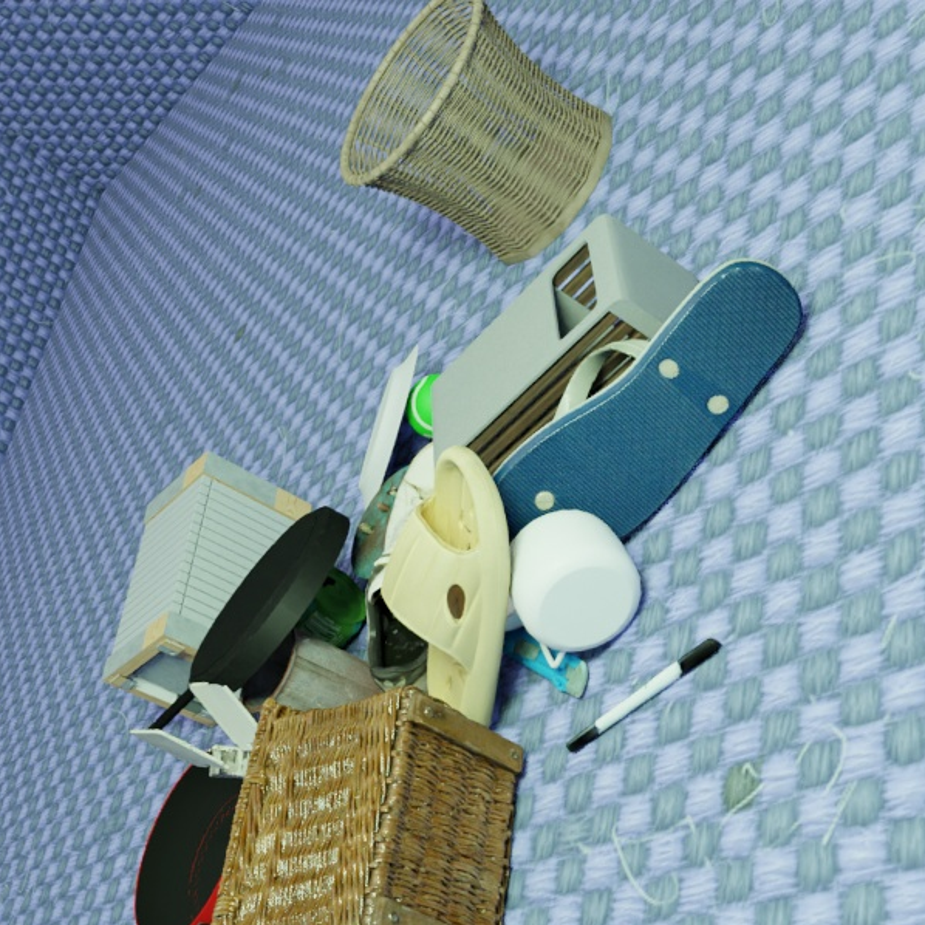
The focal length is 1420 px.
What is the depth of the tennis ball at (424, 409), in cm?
142.0
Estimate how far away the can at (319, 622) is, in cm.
144.0
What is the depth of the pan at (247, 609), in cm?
139.2
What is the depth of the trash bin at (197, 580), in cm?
161.1
